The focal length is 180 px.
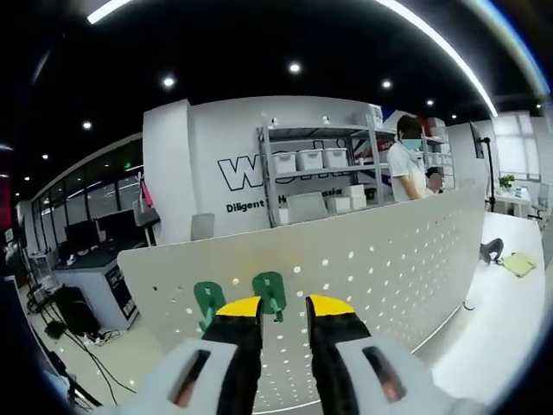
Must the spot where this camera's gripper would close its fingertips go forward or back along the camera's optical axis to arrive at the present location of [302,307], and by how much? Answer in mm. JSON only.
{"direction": "forward", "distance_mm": 29}

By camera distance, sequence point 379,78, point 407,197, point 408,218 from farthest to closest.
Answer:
point 379,78 > point 407,197 > point 408,218

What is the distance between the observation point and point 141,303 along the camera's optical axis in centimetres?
12.1

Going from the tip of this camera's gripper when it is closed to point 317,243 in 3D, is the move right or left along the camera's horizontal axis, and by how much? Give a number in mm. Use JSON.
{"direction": "right", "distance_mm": 32}

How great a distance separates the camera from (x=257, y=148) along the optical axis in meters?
2.471

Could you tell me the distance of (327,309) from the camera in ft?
0.271

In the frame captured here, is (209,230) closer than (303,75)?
Yes

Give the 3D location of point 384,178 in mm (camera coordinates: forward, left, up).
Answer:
(2648, -1720, 556)

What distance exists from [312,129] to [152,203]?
7.309 feet

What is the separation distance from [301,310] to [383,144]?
3444 mm

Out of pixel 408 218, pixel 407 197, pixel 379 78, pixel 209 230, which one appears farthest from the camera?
pixel 379 78

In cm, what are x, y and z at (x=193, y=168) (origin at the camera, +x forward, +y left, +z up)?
(230.5, 123.9, 61.7)

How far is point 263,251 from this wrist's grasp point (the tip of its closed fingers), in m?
0.027

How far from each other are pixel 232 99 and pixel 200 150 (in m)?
0.911

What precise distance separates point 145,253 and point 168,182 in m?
2.341

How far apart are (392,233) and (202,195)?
2542mm

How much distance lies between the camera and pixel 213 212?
245.0 centimetres

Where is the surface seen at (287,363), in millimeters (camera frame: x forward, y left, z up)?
(164, -7, -182)

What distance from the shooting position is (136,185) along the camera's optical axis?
245.5 centimetres

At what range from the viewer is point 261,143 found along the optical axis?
8.042ft

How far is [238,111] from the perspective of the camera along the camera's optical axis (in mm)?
2351

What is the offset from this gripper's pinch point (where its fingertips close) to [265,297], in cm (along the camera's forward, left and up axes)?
(1.9, 1.1, -2.3)

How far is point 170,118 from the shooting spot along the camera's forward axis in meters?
1.898

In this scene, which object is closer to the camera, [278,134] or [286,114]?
[278,134]

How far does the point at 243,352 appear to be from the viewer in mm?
60

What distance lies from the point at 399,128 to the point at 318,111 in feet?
5.416

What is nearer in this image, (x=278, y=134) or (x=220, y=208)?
(x=278, y=134)
